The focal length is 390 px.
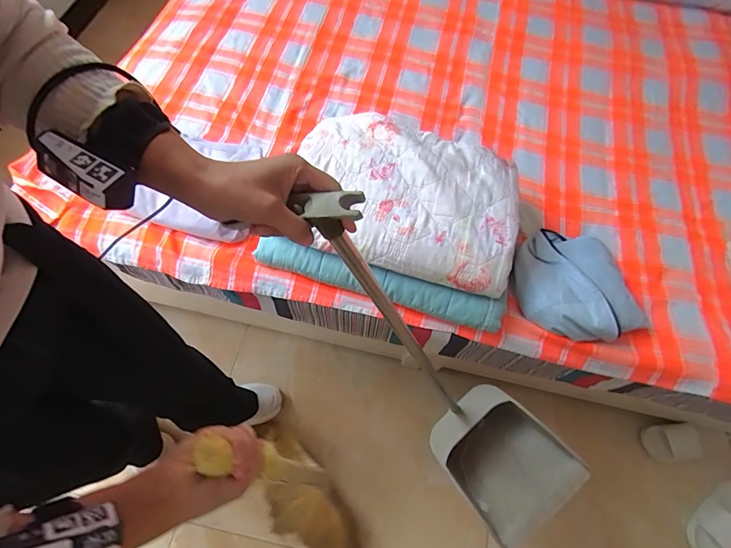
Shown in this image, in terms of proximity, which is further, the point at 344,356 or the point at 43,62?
the point at 344,356

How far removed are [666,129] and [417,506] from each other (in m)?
1.230

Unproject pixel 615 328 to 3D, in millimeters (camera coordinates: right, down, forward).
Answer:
(474, 102, 734)

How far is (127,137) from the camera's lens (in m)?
0.304

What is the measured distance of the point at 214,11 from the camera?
3.854 ft

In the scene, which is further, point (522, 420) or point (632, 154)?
point (632, 154)

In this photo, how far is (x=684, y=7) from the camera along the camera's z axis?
1.232 meters

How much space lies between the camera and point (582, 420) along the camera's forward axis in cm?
115.4

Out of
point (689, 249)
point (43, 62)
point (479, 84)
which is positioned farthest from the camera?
point (479, 84)

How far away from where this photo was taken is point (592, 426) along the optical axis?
3.771 feet

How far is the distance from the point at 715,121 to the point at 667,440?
89.8 cm

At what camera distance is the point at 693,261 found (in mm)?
874

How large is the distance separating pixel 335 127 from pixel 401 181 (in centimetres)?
22.4

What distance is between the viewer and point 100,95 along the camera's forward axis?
0.977 ft

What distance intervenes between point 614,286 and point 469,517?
28.50 inches

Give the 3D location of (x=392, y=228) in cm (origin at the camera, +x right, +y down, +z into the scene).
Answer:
(5.1, -8.7, 74.3)

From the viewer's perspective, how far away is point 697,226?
0.918 meters

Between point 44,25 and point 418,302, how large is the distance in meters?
0.630

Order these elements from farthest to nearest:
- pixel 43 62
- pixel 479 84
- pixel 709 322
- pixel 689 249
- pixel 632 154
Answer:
pixel 479 84 > pixel 632 154 > pixel 689 249 > pixel 709 322 > pixel 43 62

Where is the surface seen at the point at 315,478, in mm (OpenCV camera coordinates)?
(-136, 556, 1053)

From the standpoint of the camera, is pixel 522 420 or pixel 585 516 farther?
pixel 585 516

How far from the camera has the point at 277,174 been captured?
0.317 m

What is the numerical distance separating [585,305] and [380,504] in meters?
0.776
